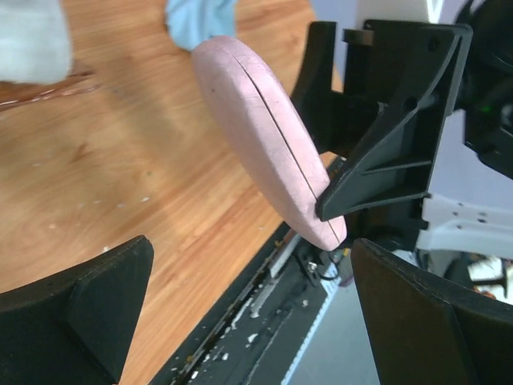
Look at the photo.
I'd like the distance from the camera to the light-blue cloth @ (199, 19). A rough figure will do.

Close to 15 inches.

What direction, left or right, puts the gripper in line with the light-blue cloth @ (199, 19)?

Should be left.

